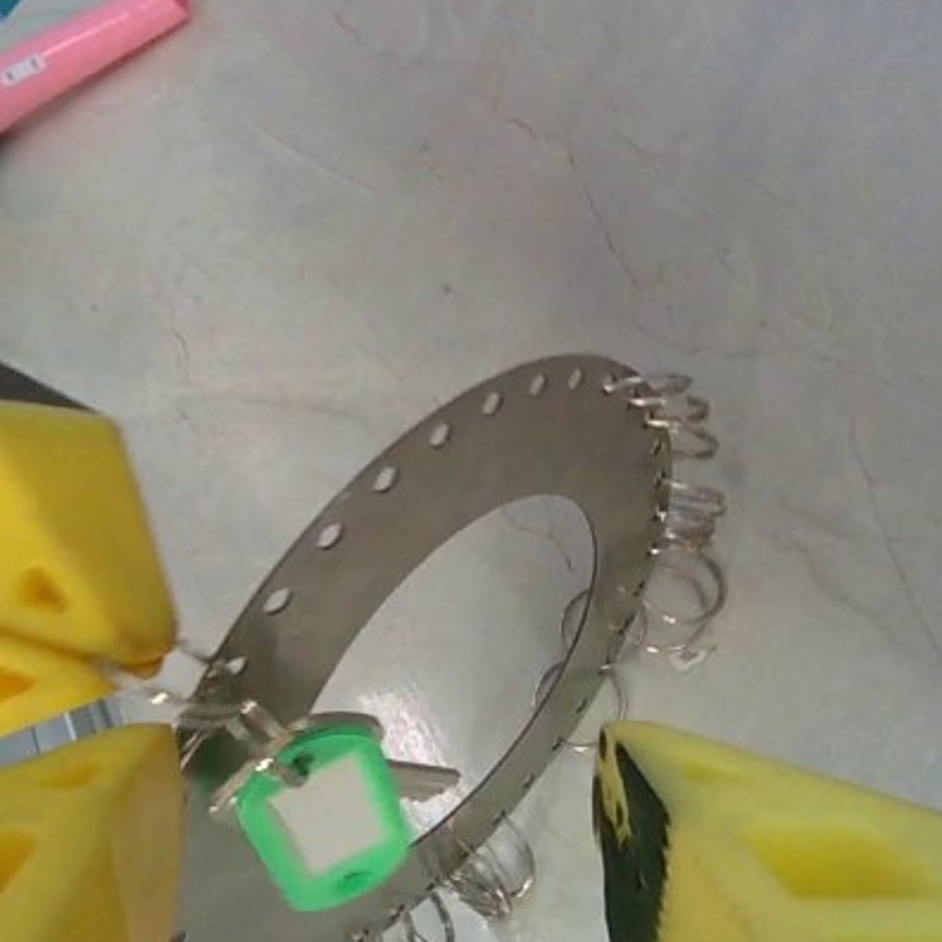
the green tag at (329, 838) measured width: 2.0 centimeters.
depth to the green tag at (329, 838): 12.5 centimeters.
